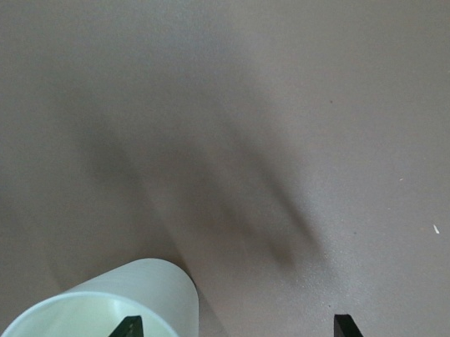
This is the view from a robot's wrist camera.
How far are the fingers' ends from the cup?
1: 2 cm
2: 4 cm
3: 8 cm
Answer:
3
